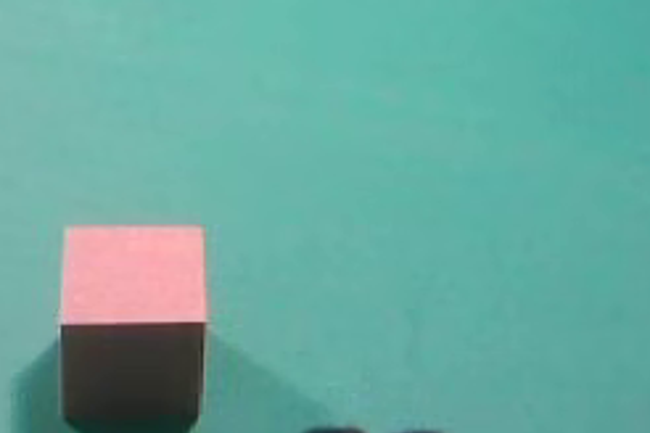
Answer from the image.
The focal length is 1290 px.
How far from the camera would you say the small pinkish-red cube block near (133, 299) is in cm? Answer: 26.2 centimetres
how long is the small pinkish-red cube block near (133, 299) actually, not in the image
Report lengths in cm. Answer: 4.1 centimetres
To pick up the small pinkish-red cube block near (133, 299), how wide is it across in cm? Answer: 2.8 centimetres
